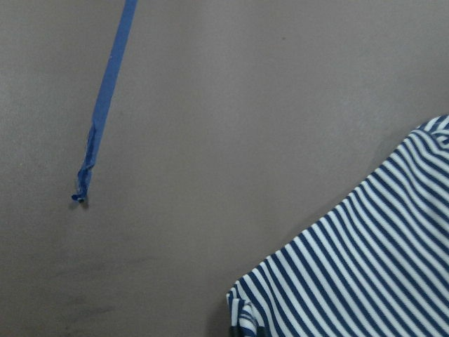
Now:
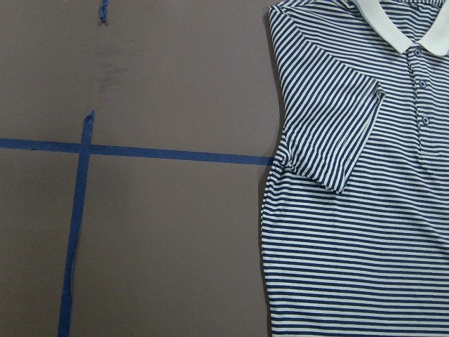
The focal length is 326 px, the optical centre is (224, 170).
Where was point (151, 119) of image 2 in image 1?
out of view
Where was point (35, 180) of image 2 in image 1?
out of view
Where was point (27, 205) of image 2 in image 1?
out of view
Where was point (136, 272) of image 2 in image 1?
out of view
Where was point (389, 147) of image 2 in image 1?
out of view
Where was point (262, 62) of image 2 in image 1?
out of view
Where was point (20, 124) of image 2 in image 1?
out of view
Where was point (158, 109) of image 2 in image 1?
out of view
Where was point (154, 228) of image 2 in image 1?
out of view
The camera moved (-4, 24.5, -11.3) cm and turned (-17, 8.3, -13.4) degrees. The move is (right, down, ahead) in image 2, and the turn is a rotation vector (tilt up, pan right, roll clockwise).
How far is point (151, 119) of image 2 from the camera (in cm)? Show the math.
Same point in image 1: out of view, so can't triangulate
Depth ≈ 26.6 cm
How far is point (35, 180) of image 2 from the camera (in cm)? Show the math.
Same point in image 1: out of view, so can't triangulate
Depth ≈ 24.7 cm
